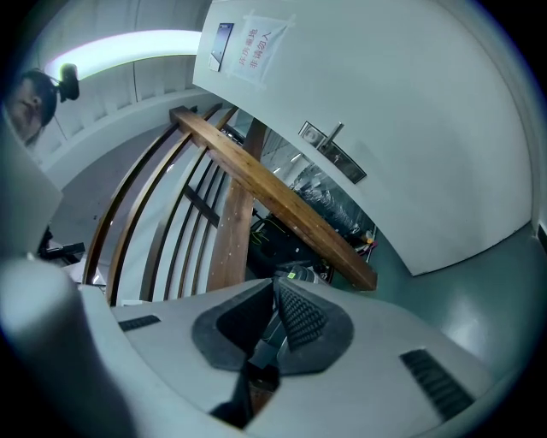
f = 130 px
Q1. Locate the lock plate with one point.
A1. (333, 156)

